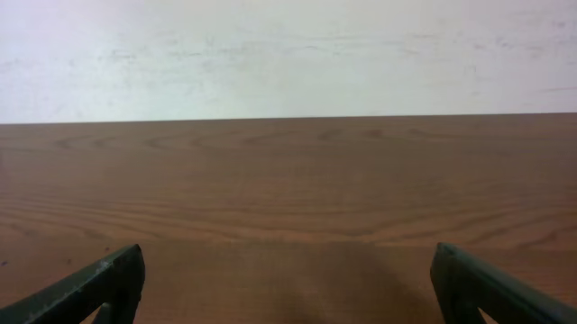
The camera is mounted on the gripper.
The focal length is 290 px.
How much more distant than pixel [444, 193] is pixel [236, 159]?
107 millimetres
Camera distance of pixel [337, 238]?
325 millimetres
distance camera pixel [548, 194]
362 millimetres
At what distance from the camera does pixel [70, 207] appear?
402 millimetres
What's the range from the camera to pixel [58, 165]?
509 millimetres
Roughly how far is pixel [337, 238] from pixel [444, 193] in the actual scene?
163 millimetres
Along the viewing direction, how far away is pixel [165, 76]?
598 millimetres
